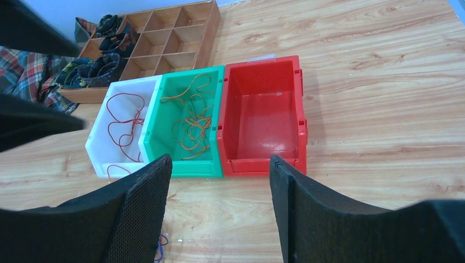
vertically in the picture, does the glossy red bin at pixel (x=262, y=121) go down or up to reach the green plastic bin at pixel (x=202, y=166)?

down

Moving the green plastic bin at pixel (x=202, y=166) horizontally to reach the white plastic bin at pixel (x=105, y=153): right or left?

left

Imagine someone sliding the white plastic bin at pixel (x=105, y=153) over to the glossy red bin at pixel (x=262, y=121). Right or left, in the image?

right

